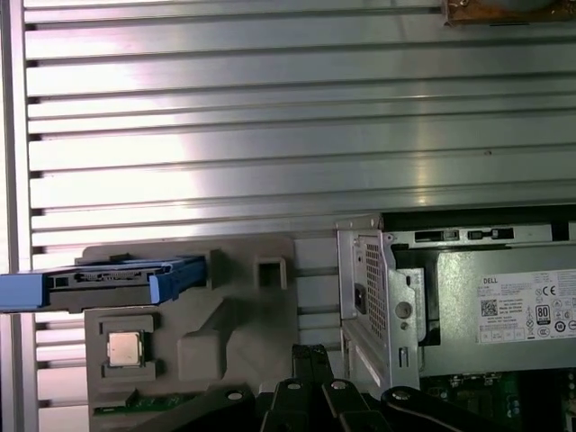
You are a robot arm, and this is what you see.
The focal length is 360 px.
Moving the small square silver processor chip so it sits at the disk: farther from the camera, or closer to the camera?
=> closer
Hey, can you tell me if the small square silver processor chip is wider than 1.4 centimeters?
=> yes
Down or up in the picture: which way must the disk go to end up at the small square silver processor chip?
=> down
Right or left: which way would the small square silver processor chip need to move to be horizontally centred in the frame?
=> right
